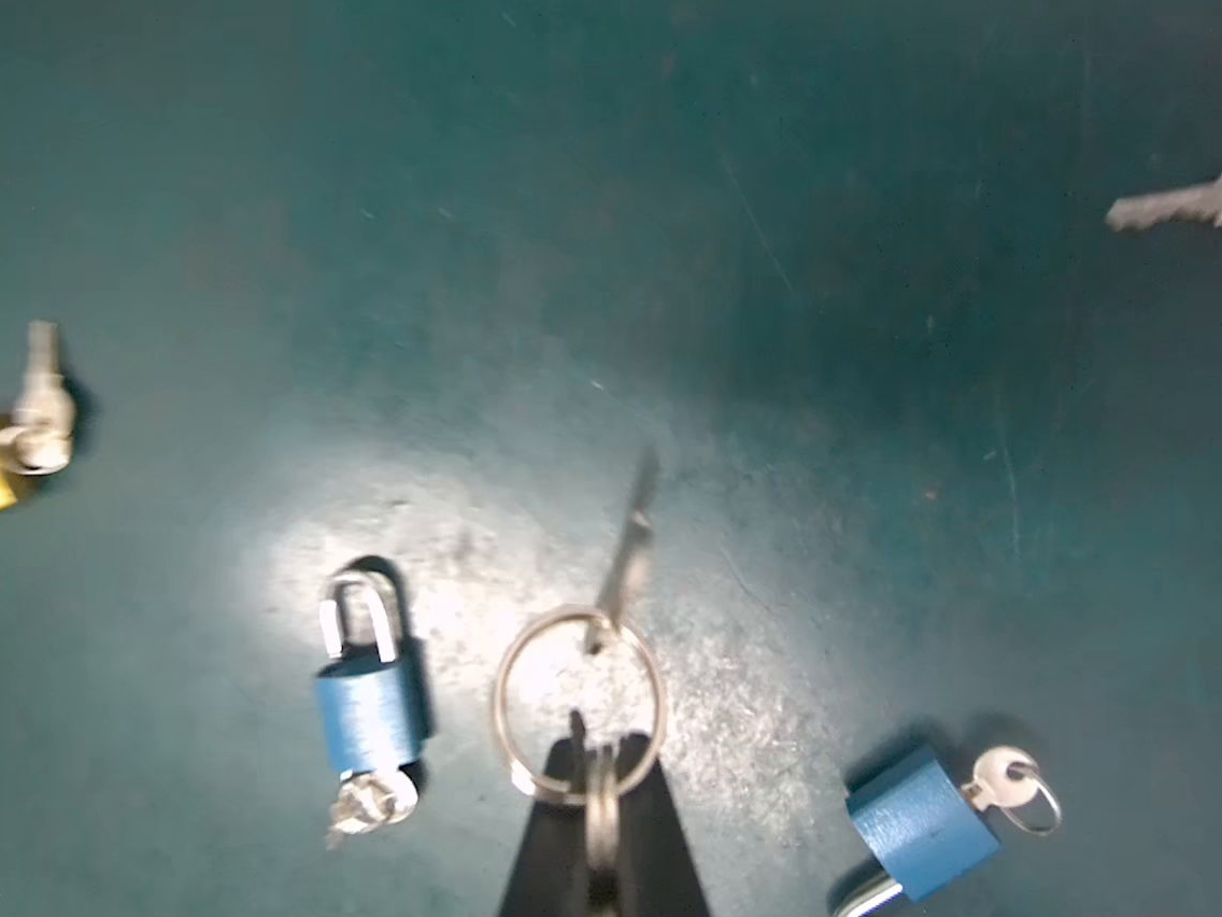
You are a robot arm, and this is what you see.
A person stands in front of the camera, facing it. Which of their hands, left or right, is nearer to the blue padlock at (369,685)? Right.
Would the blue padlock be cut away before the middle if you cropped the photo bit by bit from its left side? Yes.
